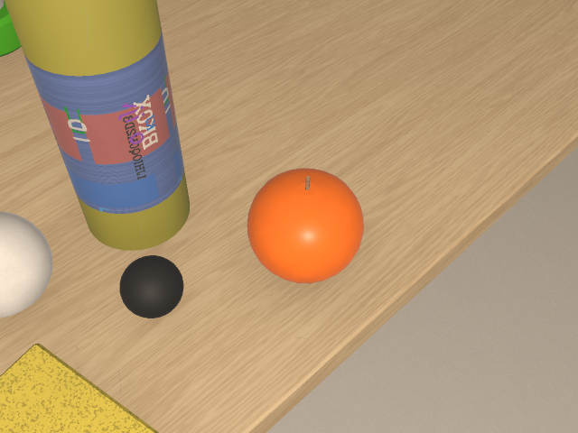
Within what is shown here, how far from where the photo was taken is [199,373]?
0.37m

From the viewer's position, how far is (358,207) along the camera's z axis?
390 millimetres

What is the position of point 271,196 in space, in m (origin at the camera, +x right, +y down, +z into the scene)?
(-0.011, -0.013, 0.378)

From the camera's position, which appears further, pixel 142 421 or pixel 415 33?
pixel 415 33

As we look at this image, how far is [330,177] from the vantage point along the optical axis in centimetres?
38.9

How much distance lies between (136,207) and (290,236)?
107mm

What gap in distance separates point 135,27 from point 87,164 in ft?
0.32

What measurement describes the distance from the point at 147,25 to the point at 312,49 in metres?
0.29

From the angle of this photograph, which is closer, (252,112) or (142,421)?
(142,421)

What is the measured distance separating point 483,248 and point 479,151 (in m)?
1.06

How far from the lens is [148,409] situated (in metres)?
0.35

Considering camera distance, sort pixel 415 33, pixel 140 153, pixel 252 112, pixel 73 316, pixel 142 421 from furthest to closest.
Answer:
1. pixel 415 33
2. pixel 252 112
3. pixel 73 316
4. pixel 140 153
5. pixel 142 421

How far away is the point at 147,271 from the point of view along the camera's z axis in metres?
0.37

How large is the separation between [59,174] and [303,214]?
22.2 centimetres

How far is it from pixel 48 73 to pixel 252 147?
0.677 feet

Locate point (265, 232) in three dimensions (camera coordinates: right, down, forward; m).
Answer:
(-0.014, 0.010, 0.374)

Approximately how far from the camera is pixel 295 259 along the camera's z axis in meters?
0.37

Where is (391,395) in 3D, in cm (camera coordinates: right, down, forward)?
(21.1, 36.9, 125.4)

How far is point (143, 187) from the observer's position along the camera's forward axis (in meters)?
0.39

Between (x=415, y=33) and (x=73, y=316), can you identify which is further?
(x=415, y=33)

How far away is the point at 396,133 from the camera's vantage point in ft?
1.69

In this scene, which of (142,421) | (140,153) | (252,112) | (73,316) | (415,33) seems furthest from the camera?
(415,33)

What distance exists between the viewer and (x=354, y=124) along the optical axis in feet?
1.71
